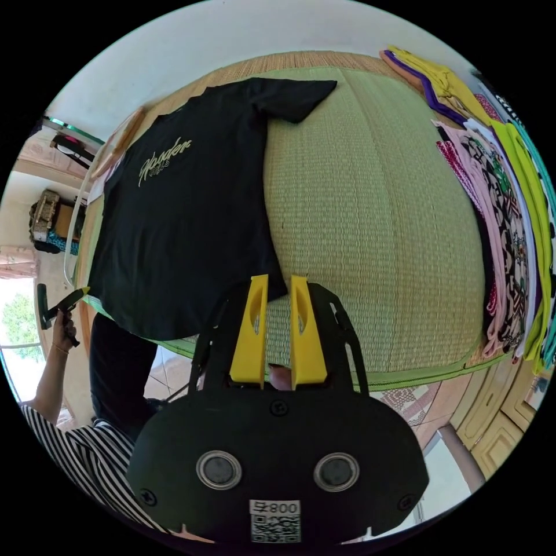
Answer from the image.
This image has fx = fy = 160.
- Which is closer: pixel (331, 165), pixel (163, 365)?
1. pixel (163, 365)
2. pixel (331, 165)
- 2
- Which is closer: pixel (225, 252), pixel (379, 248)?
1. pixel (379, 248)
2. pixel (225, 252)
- 1
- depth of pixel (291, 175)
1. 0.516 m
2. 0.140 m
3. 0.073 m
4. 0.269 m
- 4
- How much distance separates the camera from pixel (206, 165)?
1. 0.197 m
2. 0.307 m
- 2
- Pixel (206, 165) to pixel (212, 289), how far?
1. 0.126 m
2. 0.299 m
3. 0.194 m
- 2
